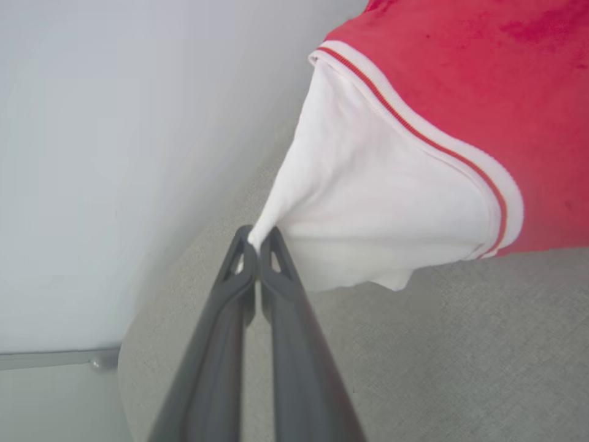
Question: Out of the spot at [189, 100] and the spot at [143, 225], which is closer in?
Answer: the spot at [189, 100]

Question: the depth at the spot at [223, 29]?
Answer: around 15.8in

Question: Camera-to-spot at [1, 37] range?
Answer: around 10.6in

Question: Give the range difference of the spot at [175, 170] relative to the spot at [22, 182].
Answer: around 5.1in

